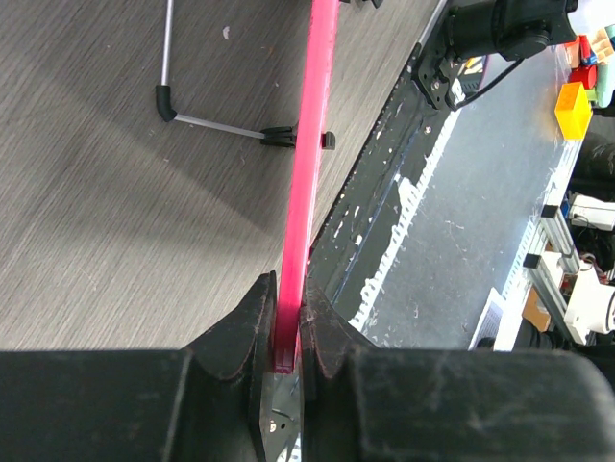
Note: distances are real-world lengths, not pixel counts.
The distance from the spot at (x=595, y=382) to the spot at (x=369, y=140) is 17.8 inches.
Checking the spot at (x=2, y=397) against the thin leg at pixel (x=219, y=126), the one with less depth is the spot at (x=2, y=397).
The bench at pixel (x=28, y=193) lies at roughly 10.0 inches from the camera.
